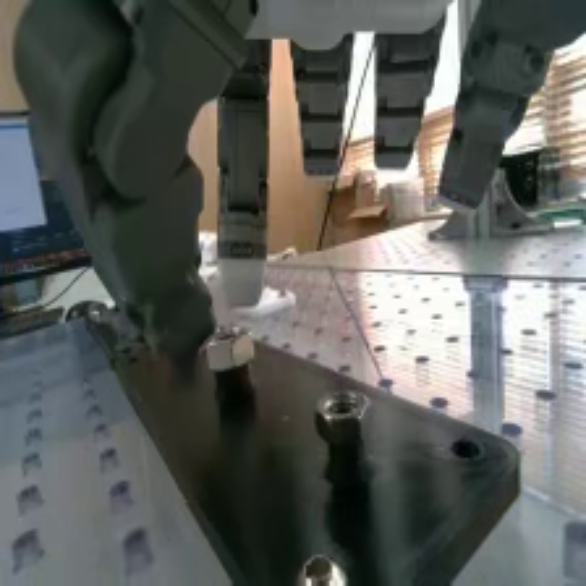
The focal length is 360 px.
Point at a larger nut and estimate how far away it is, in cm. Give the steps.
Location: (341, 414)
Edge pixels: (317, 418), (362, 418)
Apparent size = 362 − 317 = 45 px
Physical size ≈ 1.1 cm
Distance = focal length × physical size / apparent size = 360 × 1.1 / 45 = 8.8 cm
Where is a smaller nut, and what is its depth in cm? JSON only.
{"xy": [228, 349], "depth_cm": 13.7}
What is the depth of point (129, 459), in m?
0.129
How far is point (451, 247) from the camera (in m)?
0.414
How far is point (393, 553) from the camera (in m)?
0.070
